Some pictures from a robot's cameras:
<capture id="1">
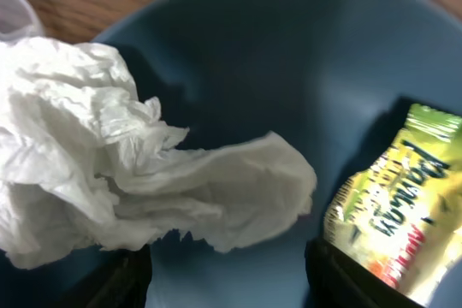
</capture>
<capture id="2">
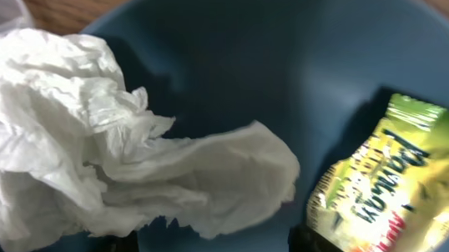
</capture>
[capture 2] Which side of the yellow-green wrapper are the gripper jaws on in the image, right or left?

left

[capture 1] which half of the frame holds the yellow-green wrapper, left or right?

right

